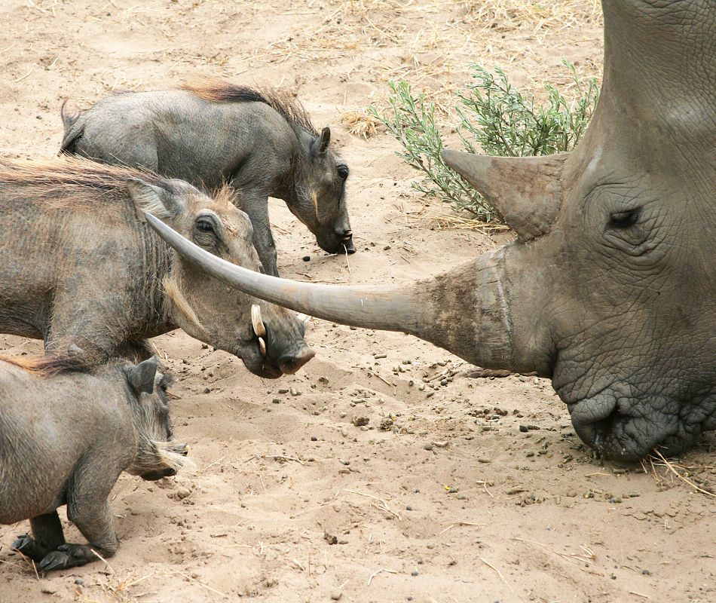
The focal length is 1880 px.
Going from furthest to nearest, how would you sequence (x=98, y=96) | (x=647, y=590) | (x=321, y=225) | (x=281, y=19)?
1. (x=281, y=19)
2. (x=98, y=96)
3. (x=321, y=225)
4. (x=647, y=590)

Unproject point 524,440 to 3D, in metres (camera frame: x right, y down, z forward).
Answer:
(0.85, 0.71, 9.61)

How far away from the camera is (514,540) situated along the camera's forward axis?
7.74m

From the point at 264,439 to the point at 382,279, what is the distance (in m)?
4.21

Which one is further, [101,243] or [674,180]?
[101,243]

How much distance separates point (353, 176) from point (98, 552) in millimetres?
10189

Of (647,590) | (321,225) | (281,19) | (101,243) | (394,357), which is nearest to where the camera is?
(647,590)

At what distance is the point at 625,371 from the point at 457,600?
1.59 m

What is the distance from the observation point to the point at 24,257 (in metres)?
9.17

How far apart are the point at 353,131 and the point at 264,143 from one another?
452 centimetres

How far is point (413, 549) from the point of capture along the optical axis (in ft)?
25.1

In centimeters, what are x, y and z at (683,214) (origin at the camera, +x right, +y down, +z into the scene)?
(132, -35, 764)

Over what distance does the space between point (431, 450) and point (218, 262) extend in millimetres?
2050

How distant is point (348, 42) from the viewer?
21297 mm

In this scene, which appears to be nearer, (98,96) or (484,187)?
(484,187)

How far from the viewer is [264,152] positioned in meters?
14.1

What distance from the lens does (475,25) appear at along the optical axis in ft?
71.9

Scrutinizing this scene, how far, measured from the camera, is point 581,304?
8008mm

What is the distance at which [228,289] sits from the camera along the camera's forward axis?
9469 millimetres

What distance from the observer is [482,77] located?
48.3 feet

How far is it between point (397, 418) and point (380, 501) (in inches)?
75.9

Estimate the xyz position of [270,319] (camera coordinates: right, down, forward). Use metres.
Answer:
(-0.44, 0.09, 9.51)

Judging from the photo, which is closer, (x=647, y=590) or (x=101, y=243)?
(x=647, y=590)
